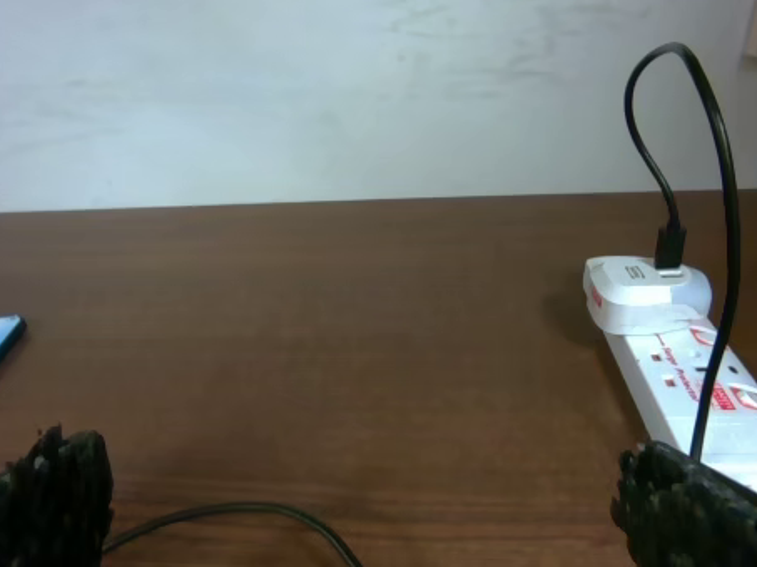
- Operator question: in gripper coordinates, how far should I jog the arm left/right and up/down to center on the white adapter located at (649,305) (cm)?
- right: 16.8 cm; down: 9.0 cm
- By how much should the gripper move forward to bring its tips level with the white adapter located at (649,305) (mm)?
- 223 mm
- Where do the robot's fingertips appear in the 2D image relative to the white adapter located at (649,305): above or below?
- below
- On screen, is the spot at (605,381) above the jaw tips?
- yes
